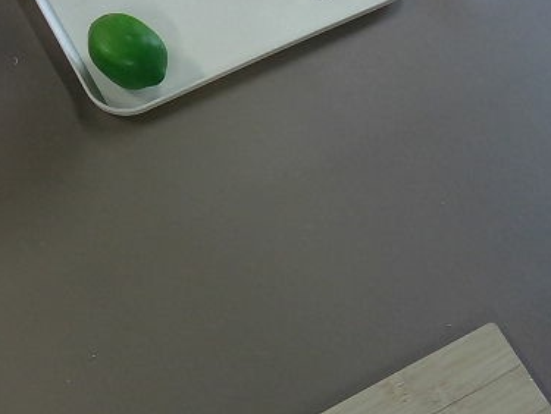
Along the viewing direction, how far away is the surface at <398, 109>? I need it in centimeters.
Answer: Around 57 cm
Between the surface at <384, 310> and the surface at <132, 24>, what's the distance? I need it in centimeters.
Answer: Around 28 cm
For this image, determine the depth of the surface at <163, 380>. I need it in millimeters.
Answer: Around 457 mm
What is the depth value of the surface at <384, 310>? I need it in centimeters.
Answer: Around 49 cm
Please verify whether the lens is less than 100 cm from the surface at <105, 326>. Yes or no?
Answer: Yes
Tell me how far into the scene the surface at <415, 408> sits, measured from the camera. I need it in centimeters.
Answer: Around 45 cm
